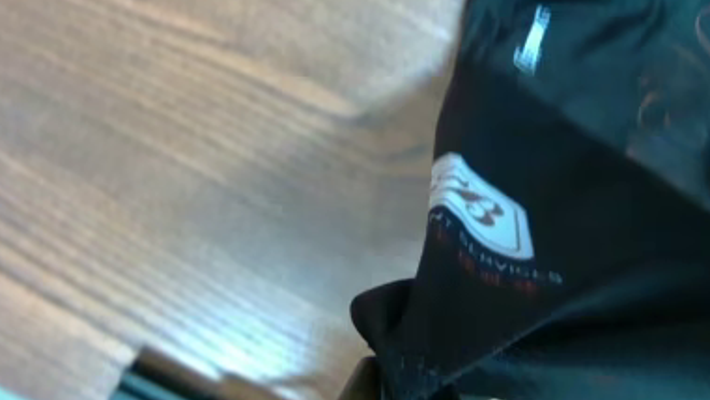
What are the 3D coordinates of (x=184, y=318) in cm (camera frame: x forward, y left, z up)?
(39.2, 10.6, -7.4)

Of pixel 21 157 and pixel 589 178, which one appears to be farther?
pixel 21 157

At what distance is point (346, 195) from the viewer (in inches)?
14.78

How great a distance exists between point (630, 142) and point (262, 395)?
27.8 cm

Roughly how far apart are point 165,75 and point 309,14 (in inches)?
3.74

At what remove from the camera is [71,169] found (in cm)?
38.6

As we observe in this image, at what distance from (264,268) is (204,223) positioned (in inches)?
1.81

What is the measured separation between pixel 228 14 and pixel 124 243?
0.510 ft

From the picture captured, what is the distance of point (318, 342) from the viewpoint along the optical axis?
0.39 meters

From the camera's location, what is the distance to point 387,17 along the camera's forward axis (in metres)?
0.36

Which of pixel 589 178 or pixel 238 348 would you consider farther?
pixel 238 348

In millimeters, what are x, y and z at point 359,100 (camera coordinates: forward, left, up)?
(367, -3, 61)

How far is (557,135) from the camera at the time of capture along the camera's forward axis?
14.15 inches

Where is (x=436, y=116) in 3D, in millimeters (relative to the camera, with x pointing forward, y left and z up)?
(365, -50, 51)

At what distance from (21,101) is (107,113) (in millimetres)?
53

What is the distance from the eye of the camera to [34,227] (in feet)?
1.29

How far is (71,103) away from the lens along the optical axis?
38.1 cm

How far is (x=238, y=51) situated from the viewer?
36.9cm

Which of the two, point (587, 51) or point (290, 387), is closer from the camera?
point (587, 51)

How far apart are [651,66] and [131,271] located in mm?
344

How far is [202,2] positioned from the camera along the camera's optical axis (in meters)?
0.37
